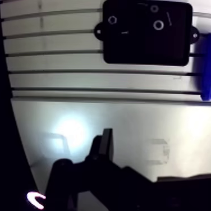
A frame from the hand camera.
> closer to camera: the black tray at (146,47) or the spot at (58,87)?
the black tray at (146,47)
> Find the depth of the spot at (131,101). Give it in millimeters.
549 millimeters
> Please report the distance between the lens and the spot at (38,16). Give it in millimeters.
488 millimeters
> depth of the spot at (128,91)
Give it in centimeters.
54.8 centimeters
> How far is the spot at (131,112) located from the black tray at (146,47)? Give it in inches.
6.9 inches
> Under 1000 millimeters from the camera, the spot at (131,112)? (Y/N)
Y
